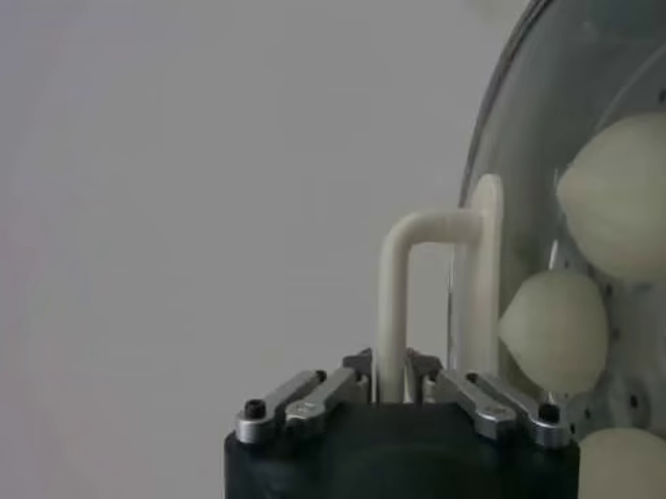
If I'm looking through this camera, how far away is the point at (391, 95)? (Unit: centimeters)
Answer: The depth is 53cm.
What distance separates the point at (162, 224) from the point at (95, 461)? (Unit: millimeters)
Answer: They're about 286mm apart.
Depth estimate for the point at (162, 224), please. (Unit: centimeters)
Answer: I'd estimate 54cm.
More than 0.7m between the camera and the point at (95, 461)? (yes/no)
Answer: No
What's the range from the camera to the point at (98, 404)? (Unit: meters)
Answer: The camera is 0.54m from the point at (98, 404).
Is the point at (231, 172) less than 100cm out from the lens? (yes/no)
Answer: Yes
